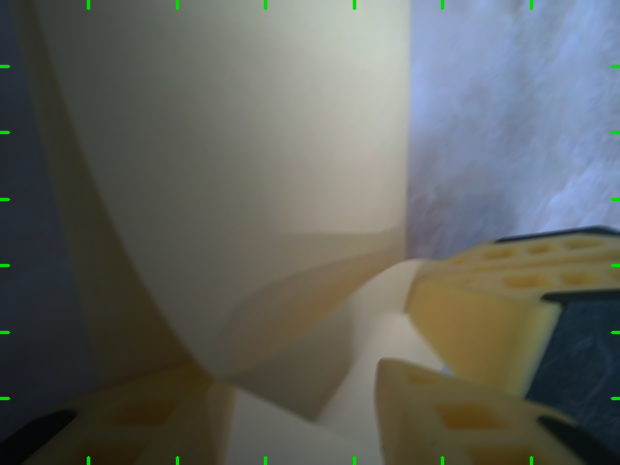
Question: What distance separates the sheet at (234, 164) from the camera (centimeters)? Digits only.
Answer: 8

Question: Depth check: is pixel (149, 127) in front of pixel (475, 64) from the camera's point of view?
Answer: yes

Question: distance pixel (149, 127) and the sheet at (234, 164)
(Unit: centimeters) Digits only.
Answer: 2

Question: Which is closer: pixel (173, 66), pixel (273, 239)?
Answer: pixel (173, 66)

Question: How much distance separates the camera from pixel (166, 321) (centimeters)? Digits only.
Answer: 8

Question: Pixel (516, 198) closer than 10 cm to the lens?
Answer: no

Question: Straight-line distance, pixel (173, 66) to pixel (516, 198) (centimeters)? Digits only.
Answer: 17

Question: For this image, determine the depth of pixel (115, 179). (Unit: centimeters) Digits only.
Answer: 7

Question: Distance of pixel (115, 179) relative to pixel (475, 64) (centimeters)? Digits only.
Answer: 13

